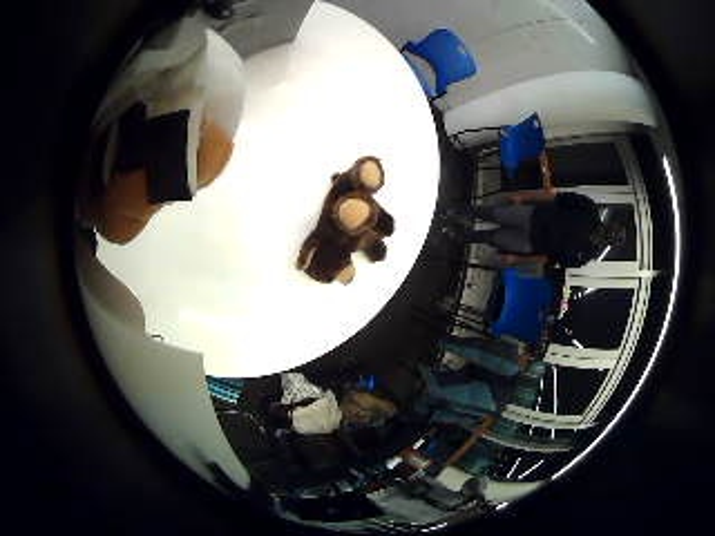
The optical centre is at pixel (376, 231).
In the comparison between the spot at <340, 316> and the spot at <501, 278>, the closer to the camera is the spot at <340, 316>.
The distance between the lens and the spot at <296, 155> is 27.1cm.
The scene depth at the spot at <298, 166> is 27.5cm.
